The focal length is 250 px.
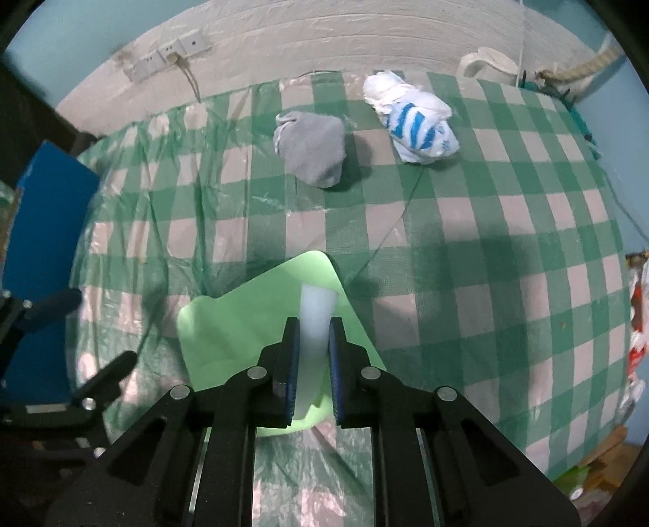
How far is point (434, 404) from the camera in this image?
2.47 inches

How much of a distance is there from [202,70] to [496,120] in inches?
32.83

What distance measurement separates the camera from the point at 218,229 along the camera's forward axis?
0.19m

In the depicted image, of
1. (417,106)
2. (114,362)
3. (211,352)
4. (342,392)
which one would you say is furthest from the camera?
(211,352)

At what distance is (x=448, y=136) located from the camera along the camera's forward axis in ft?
0.46

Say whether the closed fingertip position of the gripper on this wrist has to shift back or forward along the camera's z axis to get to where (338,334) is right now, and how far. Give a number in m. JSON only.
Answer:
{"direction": "back", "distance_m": 0.024}

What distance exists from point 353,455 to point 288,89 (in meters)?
0.30

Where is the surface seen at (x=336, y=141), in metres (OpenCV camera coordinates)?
(0.014, -0.076, 0.144)

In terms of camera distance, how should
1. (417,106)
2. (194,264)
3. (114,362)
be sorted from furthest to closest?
(194,264) > (417,106) > (114,362)

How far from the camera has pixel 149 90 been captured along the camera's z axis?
60.3 cm

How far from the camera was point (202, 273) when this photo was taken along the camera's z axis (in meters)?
0.18

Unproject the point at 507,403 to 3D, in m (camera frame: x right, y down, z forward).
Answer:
(0.142, 0.103, 0.120)

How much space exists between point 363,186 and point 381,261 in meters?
0.06

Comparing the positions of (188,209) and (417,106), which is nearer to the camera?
(417,106)

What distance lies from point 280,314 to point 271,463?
0.11 m

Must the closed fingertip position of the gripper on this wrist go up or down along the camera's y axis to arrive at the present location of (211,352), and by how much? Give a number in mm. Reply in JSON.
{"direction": "down", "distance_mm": 30}

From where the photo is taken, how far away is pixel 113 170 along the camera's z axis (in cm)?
21.2

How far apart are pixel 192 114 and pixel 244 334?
228mm

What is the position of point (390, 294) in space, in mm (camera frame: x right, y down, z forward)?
(52, 22, 162)

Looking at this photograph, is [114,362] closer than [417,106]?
Yes

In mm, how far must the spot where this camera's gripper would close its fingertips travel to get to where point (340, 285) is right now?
47

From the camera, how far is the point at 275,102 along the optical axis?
0.20 meters

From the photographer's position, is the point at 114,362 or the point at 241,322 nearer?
the point at 114,362

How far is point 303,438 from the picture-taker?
0.14 metres

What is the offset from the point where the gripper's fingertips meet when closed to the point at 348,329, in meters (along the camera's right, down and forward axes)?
(0.022, 0.008, 0.031)

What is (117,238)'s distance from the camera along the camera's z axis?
0.634ft

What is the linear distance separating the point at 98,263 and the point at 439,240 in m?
0.31
